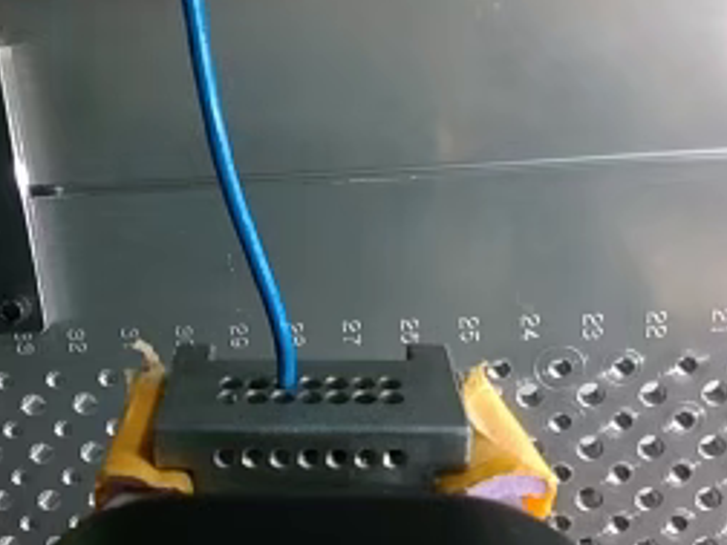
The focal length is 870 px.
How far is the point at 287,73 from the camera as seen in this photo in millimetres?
276

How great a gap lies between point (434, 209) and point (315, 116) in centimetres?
4.9

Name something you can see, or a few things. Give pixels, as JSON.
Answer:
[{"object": "blue cable", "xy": [223, 157]}]

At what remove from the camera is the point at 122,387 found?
1.022ft

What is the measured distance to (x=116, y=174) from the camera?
28.9 cm

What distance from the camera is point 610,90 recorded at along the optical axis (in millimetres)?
274

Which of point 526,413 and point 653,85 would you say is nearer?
point 653,85

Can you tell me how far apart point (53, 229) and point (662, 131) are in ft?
0.663

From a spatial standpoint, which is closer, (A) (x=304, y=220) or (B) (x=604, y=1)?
(B) (x=604, y=1)

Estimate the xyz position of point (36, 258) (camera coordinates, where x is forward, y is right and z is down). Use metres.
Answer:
(0.294, -0.114, -0.005)

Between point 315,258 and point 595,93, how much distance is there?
0.102 meters

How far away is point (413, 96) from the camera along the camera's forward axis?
27.7 centimetres

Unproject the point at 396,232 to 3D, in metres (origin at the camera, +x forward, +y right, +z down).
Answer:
(0.290, 0.011, -0.013)

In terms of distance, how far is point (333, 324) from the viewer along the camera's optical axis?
300 mm

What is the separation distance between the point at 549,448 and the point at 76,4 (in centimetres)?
21.8

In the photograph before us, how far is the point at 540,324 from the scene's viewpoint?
0.297 meters

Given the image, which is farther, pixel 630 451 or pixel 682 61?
pixel 630 451

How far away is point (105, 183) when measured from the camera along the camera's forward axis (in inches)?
11.41
